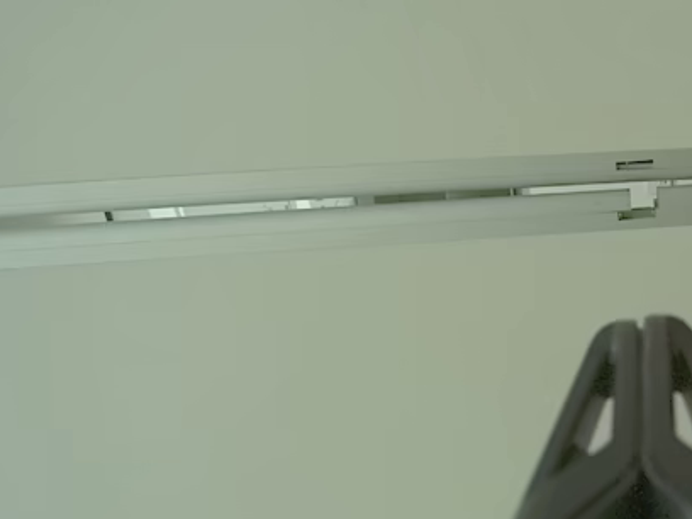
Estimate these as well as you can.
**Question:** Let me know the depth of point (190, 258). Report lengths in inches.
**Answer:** 22.9

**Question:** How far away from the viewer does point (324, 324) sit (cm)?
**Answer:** 57.9

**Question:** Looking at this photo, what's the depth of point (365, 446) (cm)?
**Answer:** 61.1

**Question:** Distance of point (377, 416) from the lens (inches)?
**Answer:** 23.6

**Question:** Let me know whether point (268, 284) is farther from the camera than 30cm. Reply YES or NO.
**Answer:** YES

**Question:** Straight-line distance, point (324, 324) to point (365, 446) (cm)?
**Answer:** 9.8

